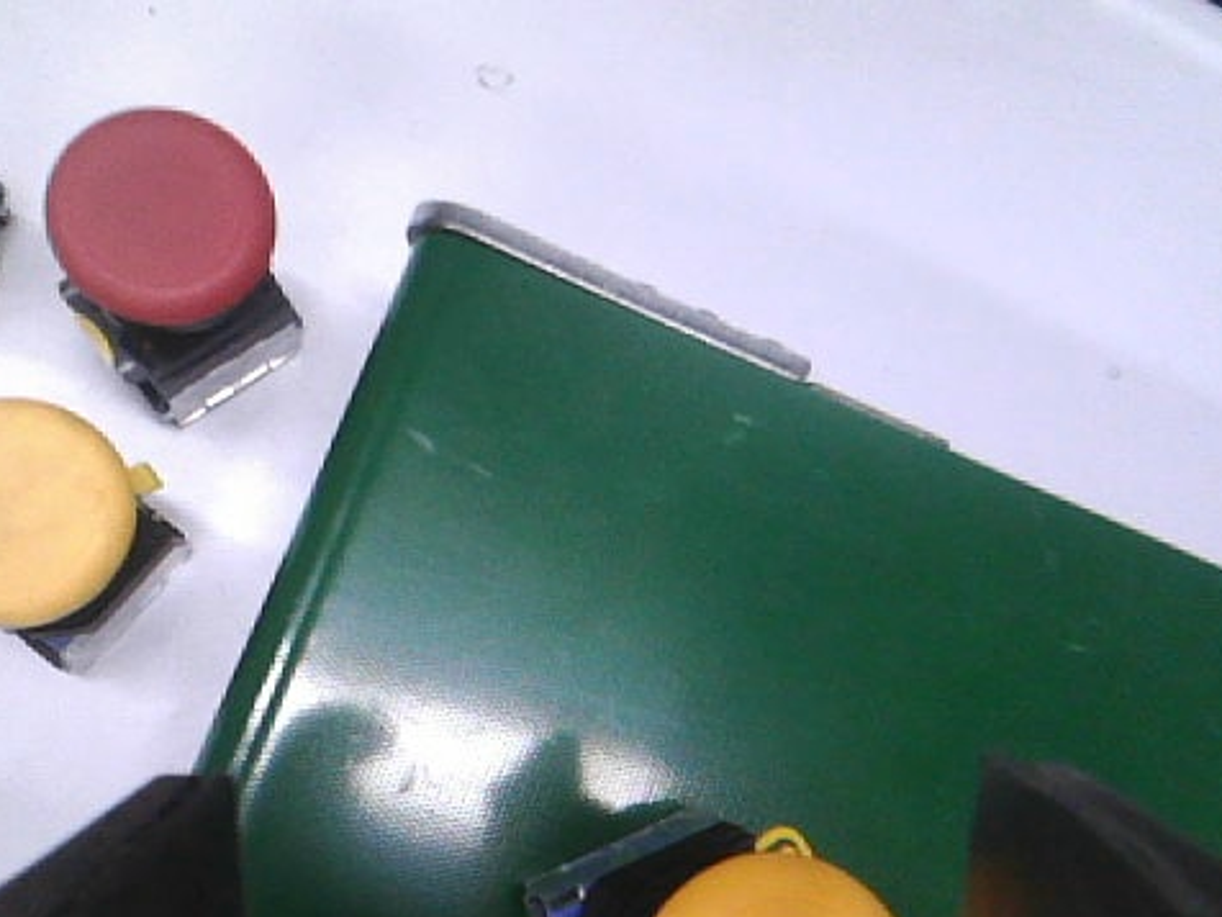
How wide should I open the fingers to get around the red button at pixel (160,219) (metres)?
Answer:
0.037m
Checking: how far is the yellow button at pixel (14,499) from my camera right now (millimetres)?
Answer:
208mm
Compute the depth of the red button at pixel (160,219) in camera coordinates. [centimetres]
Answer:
21.9cm
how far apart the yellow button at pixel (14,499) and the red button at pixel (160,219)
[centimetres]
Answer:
5.4cm
